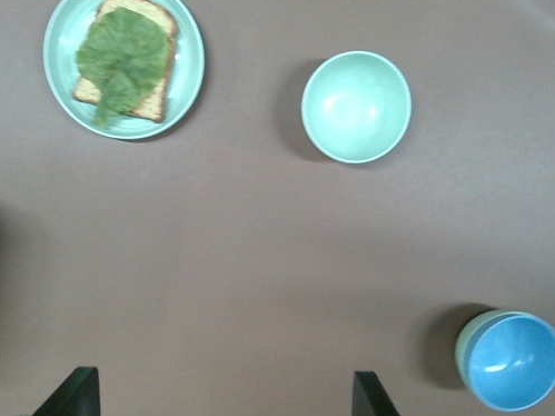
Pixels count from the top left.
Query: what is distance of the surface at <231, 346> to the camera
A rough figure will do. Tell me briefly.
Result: About 617 millimeters.
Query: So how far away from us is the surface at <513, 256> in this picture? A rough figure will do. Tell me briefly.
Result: 642 millimeters or so.
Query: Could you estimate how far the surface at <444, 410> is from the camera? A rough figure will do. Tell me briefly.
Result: Somewhere near 658 millimeters.
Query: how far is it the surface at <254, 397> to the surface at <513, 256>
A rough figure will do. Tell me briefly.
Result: Estimated: 434 millimeters.
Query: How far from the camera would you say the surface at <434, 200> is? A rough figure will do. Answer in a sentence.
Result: That's 622 millimeters.
